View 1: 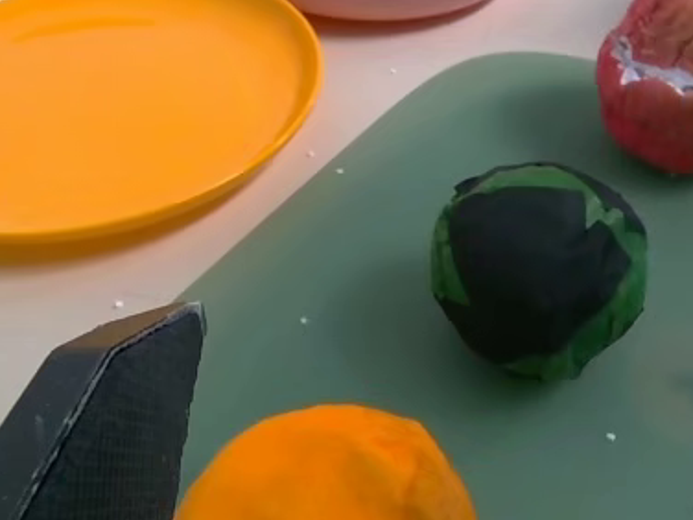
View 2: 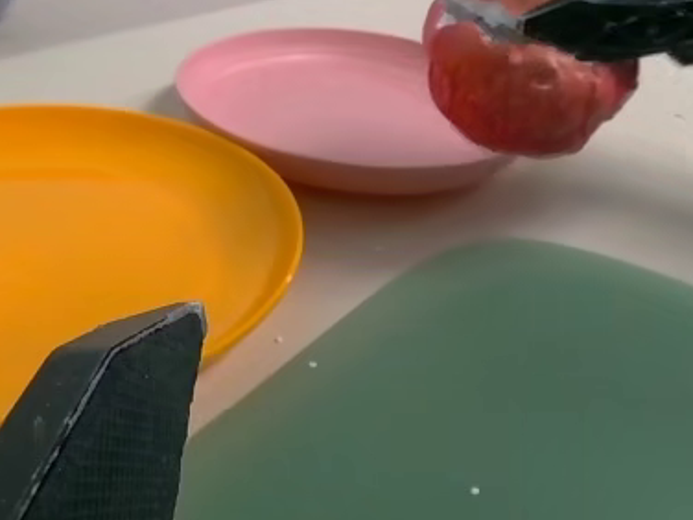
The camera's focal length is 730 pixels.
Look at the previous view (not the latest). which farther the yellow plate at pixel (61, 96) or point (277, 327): yellow plate at pixel (61, 96)
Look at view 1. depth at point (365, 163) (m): 0.286
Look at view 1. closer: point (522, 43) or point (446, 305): point (446, 305)
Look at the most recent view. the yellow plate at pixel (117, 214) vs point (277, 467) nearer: point (277, 467)
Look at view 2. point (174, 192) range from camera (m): 0.319
